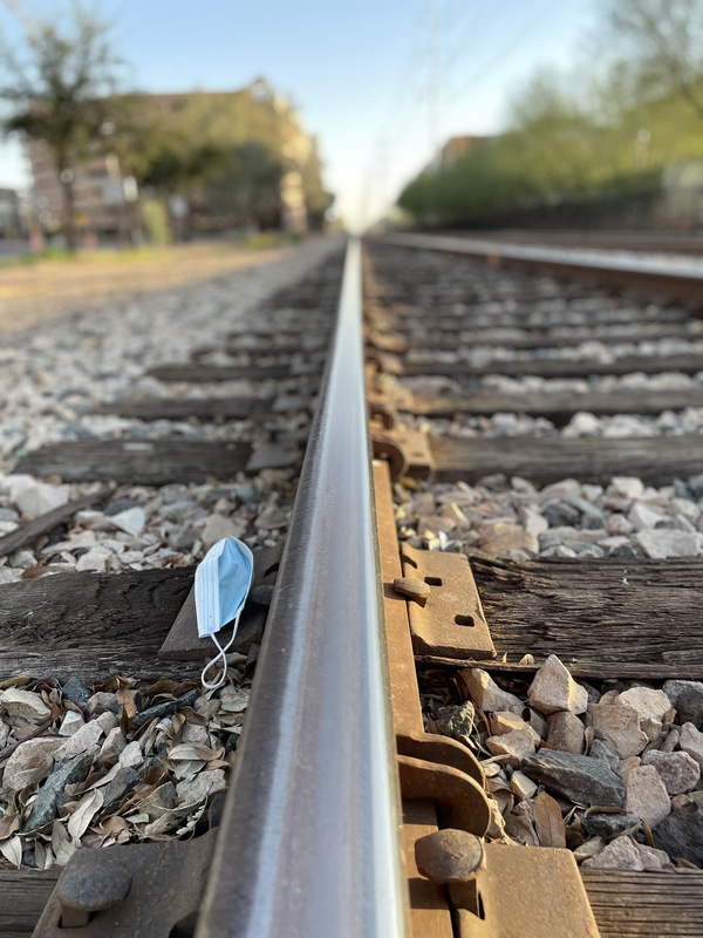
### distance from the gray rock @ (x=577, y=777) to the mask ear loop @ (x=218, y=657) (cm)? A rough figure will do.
33 cm

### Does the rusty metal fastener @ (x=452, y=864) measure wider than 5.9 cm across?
no

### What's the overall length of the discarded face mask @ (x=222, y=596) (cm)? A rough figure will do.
15 cm

